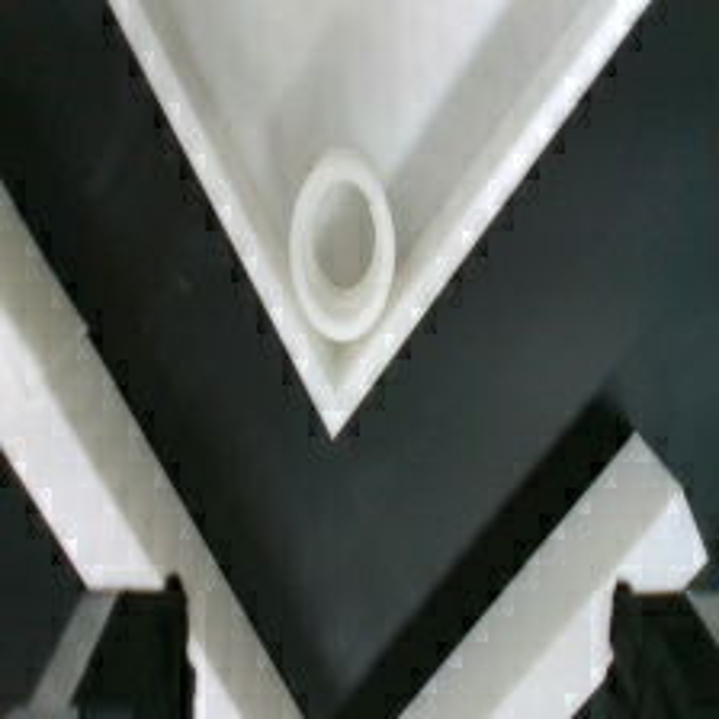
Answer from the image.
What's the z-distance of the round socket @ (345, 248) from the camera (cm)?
About 17.9 centimetres.
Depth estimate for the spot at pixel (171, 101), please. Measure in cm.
About 14.5 centimetres.
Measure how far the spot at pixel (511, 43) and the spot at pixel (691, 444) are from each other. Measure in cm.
About 11.8 centimetres.
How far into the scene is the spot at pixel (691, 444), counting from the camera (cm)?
About 20.5 centimetres.
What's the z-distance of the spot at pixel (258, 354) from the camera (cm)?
About 18.8 centimetres.
